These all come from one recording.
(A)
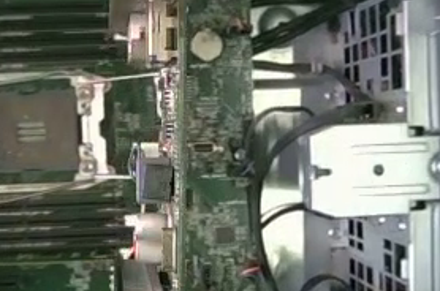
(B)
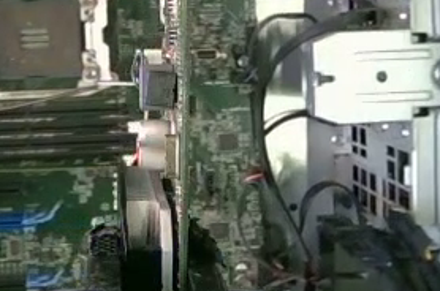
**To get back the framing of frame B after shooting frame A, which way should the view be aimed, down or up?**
down

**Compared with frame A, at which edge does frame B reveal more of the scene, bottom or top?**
bottom

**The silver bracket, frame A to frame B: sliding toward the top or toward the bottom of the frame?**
toward the top

